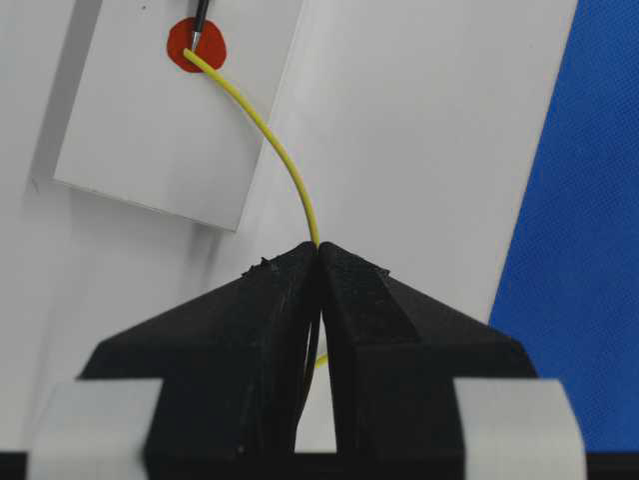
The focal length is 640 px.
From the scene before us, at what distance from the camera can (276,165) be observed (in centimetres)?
20.4

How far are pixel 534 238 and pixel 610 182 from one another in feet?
0.11

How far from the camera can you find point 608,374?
0.23m

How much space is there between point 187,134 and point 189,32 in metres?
0.03

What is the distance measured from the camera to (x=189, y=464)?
0.201 feet

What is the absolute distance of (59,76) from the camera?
19.5 centimetres

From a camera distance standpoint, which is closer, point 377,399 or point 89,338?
point 377,399

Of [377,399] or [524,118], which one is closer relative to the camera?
[377,399]

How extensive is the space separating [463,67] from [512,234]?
2.33 inches

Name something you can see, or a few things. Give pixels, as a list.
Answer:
- solder (269, 140)

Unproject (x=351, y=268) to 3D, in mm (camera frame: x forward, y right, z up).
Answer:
(131, 9, -7)

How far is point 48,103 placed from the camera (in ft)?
0.64

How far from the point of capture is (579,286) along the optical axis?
0.731 feet

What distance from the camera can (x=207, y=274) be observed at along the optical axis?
20.2cm

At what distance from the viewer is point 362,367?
7.3cm

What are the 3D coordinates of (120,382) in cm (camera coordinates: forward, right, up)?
(7.0, -2.1, -1.6)

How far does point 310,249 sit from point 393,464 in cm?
9.7
